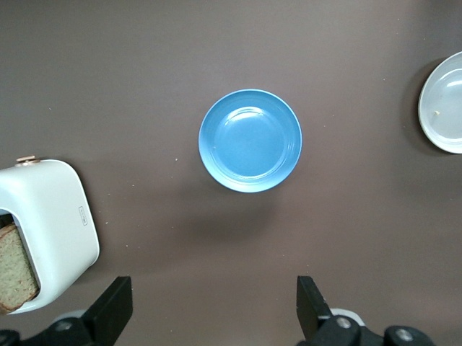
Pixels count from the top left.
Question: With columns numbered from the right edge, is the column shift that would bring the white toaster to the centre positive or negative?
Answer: negative

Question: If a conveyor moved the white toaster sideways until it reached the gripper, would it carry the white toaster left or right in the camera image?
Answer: right

